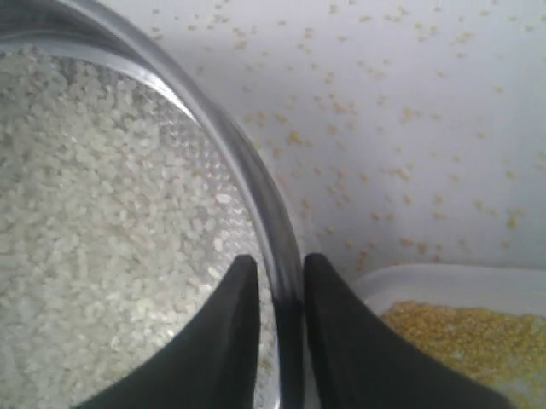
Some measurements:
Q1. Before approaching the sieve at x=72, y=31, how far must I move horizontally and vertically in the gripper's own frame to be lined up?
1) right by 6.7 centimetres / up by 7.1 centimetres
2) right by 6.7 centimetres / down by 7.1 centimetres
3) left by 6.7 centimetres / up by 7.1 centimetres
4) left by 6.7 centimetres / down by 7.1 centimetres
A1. 3

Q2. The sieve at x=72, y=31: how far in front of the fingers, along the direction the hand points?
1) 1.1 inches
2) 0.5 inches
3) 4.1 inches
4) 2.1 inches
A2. 4

